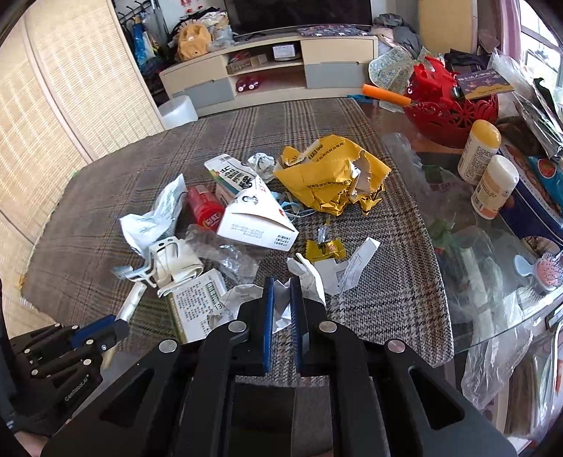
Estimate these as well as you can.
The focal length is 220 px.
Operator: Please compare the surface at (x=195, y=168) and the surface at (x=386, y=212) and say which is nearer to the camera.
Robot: the surface at (x=386, y=212)
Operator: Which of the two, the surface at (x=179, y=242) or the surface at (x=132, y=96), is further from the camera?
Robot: the surface at (x=132, y=96)
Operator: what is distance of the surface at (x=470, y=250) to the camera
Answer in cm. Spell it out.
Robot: twenty-five centimetres
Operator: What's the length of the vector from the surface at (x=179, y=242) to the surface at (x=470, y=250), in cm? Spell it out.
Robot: forty-one centimetres
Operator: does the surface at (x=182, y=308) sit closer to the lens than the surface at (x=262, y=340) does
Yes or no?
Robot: no
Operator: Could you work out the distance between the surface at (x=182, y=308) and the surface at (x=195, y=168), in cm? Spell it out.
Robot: twenty-six centimetres
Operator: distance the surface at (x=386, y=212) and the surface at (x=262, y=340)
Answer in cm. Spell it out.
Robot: twenty-three centimetres
